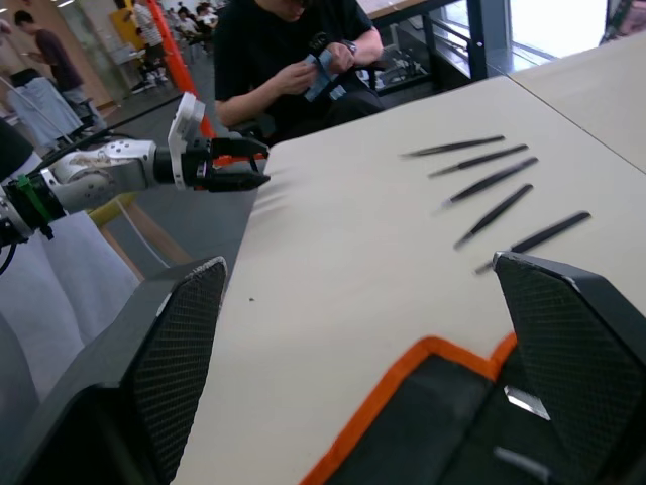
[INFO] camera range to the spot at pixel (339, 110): 98.2 centimeters
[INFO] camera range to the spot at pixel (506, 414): 21.8 centimeters
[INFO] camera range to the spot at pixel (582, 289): 7.1 centimeters
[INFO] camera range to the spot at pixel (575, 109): 46.7 centimeters
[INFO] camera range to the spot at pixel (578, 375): 7.1 centimeters
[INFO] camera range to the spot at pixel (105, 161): 43.7 centimeters
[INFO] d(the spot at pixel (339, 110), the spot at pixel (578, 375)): 97.4 centimeters
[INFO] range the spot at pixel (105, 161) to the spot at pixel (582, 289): 47.6 centimeters
